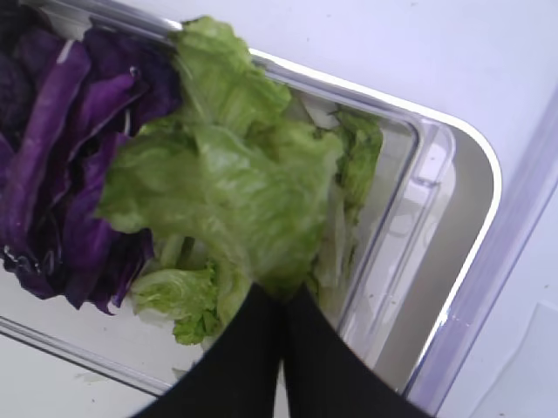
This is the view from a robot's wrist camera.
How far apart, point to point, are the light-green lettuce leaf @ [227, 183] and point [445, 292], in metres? 0.122 metres
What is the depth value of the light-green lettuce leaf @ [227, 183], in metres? 0.107 metres
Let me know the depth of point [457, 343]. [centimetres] 20.4 centimetres
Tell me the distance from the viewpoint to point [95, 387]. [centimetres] 23.7 centimetres
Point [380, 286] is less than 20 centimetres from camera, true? yes
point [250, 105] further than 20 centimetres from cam no
